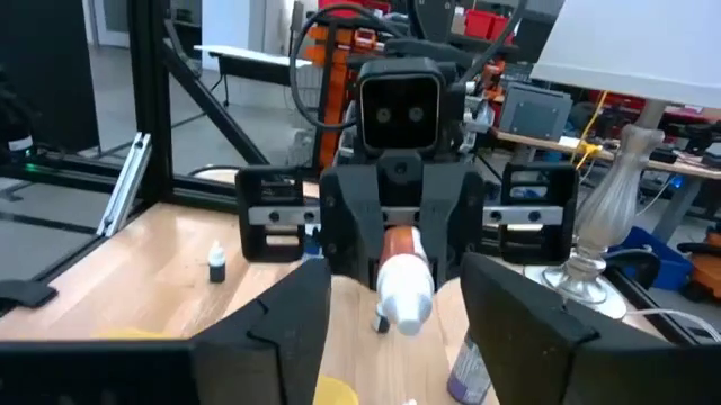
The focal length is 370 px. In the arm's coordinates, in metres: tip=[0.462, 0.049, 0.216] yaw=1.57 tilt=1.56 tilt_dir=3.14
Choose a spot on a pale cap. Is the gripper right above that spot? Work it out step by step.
Pale cap: pixel (403, 302)
Going straight down, the gripper lands at: (397, 267)
Error right in the image ≈ 0.002 m
Error up in the image ≈ -0.012 m
Image right, in the arm's axes = (cos(yaw), sin(yaw)) = (cos(1.57), sin(1.57)) = (0.001, 1.000)
Image up, in the arm's axes = (-sin(yaw), cos(yaw)) = (-1.000, 0.001)
Move = error right × image right + error up × image up = 0.002 × (0.001, 1.000) + (-0.012) × (-1.000, 0.001) = (0.012, 0.002) m
Goal = tip + move = (0.462, 0.049) + (0.012, 0.002) = (0.474, 0.051) m
Distance to move = √(0.012² + 0.002²) = 0.012 m
Lined up (within 0.02 m)? 0.012 < 0.02, so yes
